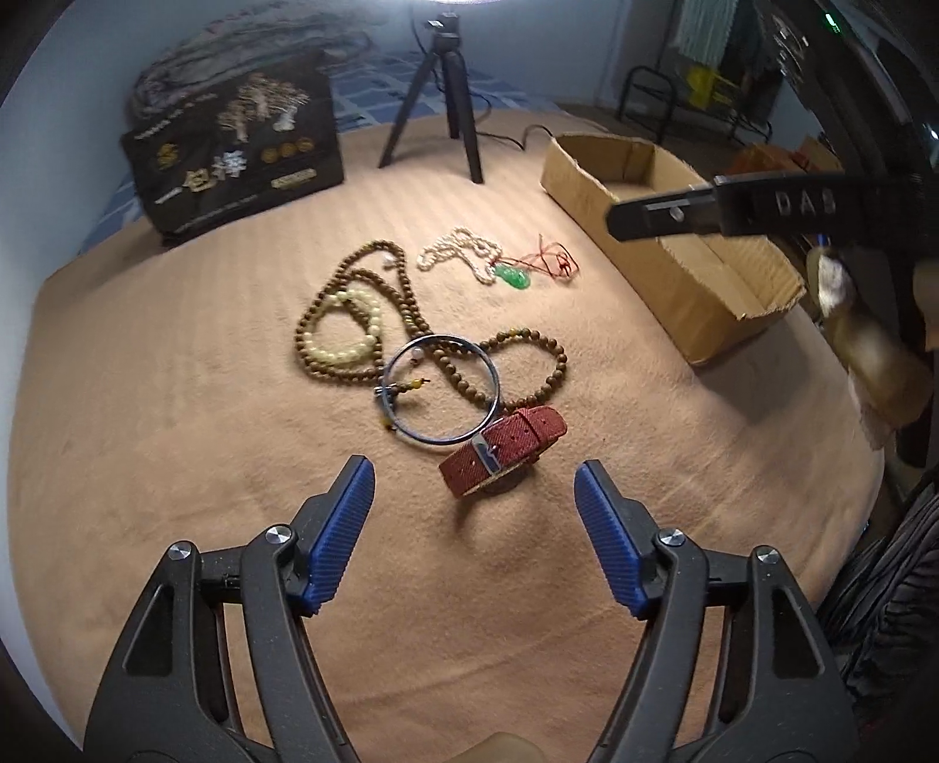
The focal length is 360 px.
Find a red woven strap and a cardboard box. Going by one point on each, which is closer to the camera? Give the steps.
Red woven strap: pixel (523, 435), depth ≈ 14.9 cm
Cardboard box: pixel (712, 292), depth ≈ 19.2 cm
Compare the depths: 14.9 < 19.2
Closer: red woven strap
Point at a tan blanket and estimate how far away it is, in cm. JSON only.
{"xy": [171, 417], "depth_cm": 18.8}
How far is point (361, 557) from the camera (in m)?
0.162
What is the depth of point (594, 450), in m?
0.202
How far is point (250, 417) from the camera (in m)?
0.197
